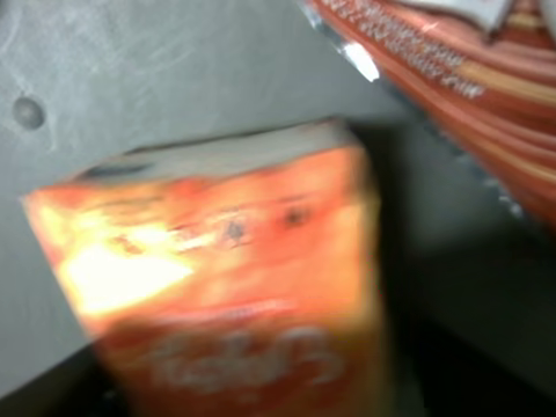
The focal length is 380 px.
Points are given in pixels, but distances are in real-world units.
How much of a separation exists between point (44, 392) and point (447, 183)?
0.267 ft

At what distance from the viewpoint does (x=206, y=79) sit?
7.2cm

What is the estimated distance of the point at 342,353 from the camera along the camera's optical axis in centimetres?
6.2

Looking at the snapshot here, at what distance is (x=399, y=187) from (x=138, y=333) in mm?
56

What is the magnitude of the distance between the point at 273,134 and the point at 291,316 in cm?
3.4

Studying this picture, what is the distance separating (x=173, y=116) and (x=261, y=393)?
0.179 feet

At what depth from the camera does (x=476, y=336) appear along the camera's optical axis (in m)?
0.088

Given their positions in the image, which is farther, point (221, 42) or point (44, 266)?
point (44, 266)

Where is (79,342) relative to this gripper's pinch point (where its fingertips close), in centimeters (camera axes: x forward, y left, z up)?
(0.7, 5.4, -0.3)

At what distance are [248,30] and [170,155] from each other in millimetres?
27

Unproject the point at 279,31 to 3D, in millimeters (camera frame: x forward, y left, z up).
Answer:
(67, 0, 32)

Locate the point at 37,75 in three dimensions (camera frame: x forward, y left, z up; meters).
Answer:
(0.075, 0.048, 0.027)

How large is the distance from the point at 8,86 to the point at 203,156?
0.046 metres

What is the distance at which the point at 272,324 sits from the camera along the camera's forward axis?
0.198ft

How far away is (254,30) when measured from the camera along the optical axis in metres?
0.068

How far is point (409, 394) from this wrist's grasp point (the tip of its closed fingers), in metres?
0.038

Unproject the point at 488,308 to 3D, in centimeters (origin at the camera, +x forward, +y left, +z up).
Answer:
(8.5, -4.8, -2.3)

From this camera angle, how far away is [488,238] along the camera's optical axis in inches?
3.10

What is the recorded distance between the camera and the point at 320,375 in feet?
0.208

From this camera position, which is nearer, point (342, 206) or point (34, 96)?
point (342, 206)

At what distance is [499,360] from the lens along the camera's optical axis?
0.090 metres

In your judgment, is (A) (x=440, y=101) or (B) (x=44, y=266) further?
(B) (x=44, y=266)

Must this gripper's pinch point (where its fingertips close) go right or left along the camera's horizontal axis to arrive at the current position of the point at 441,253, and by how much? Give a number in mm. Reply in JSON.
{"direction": "right", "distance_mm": 36}

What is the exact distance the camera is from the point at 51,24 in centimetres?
7.1
